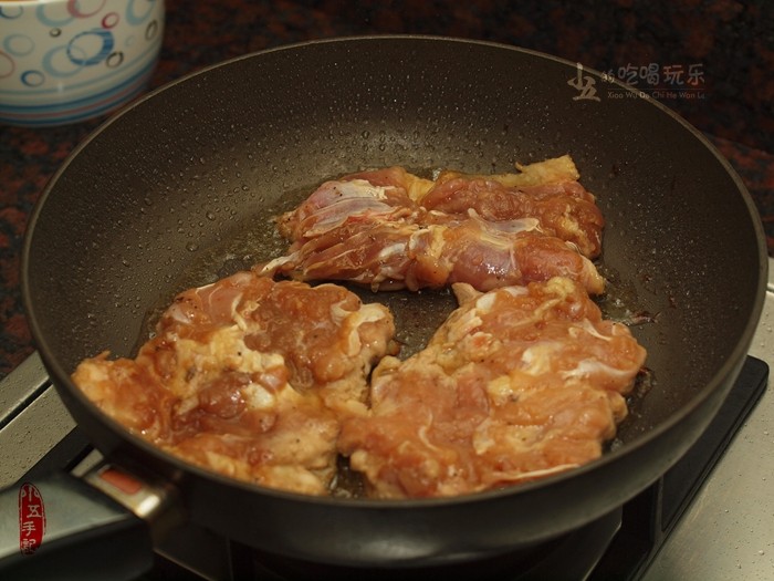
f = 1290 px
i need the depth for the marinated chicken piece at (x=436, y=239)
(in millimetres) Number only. 486
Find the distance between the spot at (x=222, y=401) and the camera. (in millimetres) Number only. 431
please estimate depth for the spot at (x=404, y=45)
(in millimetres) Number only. 539
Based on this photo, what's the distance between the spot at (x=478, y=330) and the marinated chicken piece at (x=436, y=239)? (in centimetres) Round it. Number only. 5
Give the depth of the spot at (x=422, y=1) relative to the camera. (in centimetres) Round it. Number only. 64
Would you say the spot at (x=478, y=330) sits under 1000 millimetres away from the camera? Yes
